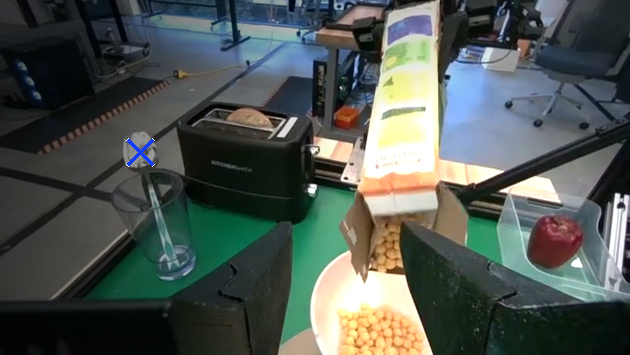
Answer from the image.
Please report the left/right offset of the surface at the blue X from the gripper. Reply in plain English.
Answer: To line the gripper up with the surface at the blue X, it needs to move 255 mm left.
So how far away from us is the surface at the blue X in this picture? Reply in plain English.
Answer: The camera is separated from the surface at the blue X by 433 mm.
